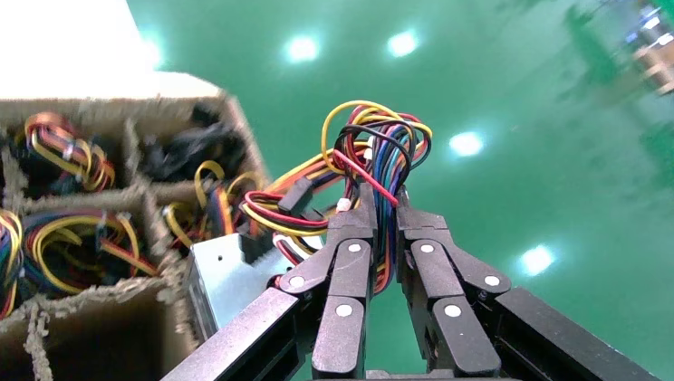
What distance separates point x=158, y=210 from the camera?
About 34.8 centimetres.
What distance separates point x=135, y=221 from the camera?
About 34.5 centimetres.
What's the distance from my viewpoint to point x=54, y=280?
About 29.7 centimetres.
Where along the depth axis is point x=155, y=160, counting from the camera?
About 36.0 centimetres.
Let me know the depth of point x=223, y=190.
About 36.2 centimetres.
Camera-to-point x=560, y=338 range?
About 7.9 centimetres.
